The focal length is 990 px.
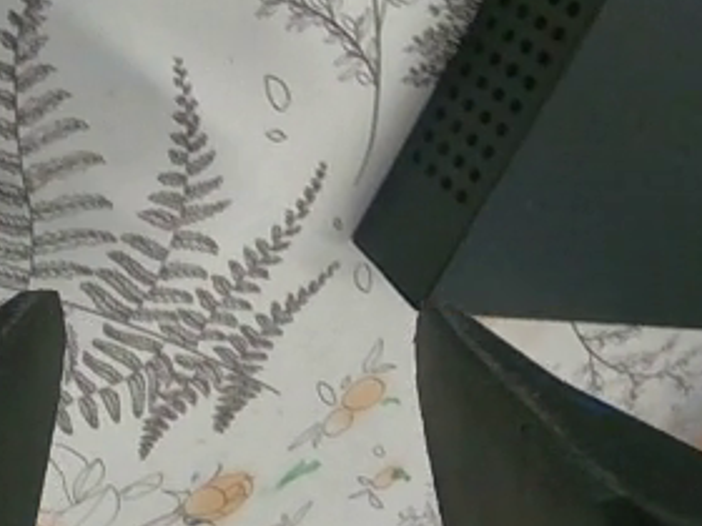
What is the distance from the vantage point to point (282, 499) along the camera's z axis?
0.850 ft

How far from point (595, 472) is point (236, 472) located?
166 millimetres

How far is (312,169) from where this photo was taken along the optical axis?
0.629ft

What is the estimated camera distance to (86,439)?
0.20m

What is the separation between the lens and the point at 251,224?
19.2 cm

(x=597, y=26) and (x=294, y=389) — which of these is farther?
(x=294, y=389)

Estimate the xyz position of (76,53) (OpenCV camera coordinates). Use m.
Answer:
(-0.042, -0.032, 0.147)

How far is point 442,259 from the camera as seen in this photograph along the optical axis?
19.2 centimetres

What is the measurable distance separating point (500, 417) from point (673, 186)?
0.437ft

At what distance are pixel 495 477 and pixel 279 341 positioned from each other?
0.385 feet

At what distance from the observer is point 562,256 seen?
0.21 m

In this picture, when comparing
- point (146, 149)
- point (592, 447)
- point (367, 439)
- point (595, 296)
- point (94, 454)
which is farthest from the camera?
point (367, 439)

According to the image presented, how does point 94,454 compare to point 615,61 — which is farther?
point 94,454

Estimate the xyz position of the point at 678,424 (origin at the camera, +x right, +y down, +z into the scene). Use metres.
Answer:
(0.119, 0.059, 0.380)

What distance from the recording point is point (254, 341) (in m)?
0.21

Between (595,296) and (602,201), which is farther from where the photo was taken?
(595,296)

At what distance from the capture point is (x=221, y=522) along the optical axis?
0.819 feet

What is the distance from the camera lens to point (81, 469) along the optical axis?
208 mm

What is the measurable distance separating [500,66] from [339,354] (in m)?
0.08

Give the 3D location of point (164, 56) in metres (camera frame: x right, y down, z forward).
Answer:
(-0.030, -0.034, 0.157)

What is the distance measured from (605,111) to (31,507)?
12.5 cm

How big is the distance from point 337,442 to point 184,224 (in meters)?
0.10

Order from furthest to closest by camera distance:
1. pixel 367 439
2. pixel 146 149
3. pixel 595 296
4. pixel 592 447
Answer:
pixel 367 439 > pixel 595 296 > pixel 146 149 > pixel 592 447
